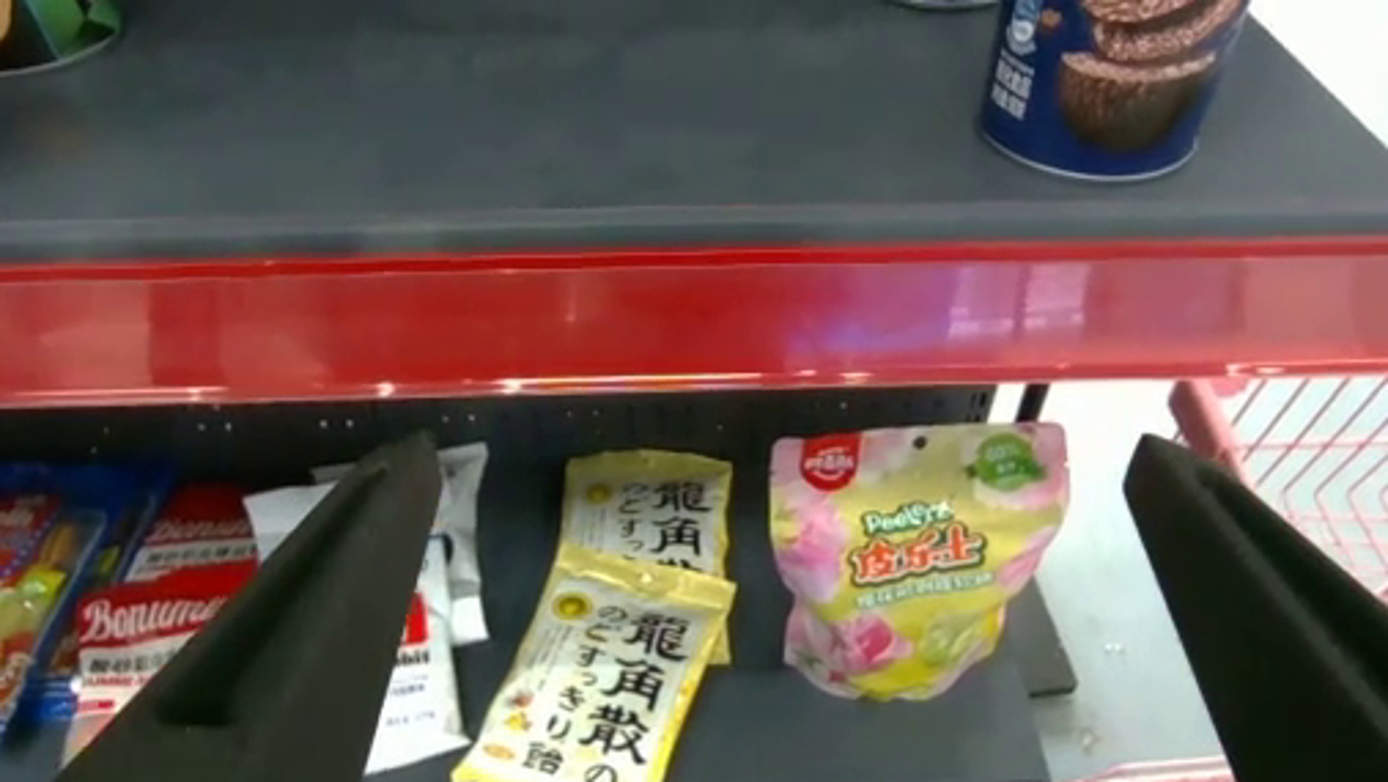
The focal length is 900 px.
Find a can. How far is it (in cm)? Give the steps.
Position in the image: (1106, 72)
Edge pixels: (988, 90), (1216, 90)
Span in pixels = 1216 − 988 = 228 px
True span ≈ 6.1 cm
Distance = focal length × true span / span in pixels = 900 × 6.1 / 228 = 24.1 cm
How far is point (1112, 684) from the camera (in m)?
1.194
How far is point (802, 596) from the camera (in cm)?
56.0
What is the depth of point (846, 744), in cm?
59.4
